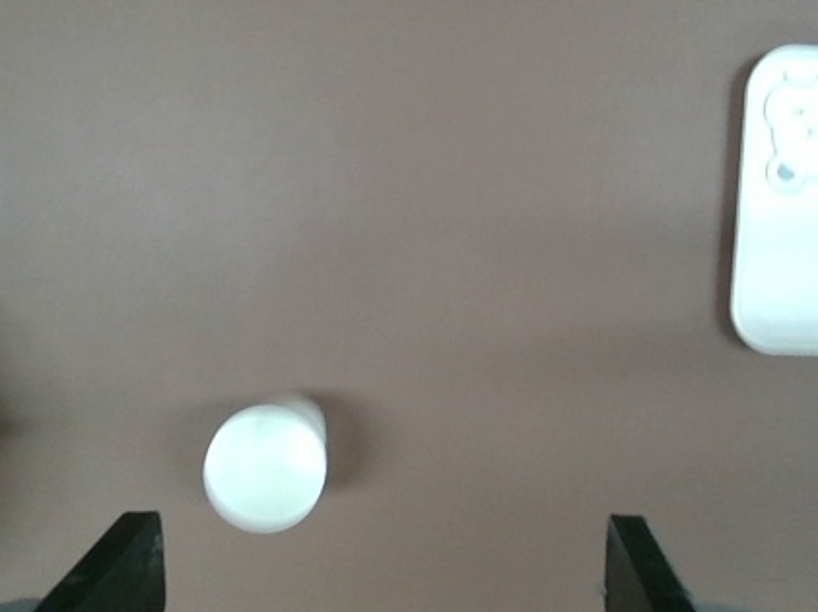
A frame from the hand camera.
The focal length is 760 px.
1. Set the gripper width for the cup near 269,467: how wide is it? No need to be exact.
roughly 8 centimeters
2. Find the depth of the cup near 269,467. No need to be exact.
I'd estimate 49 centimeters.
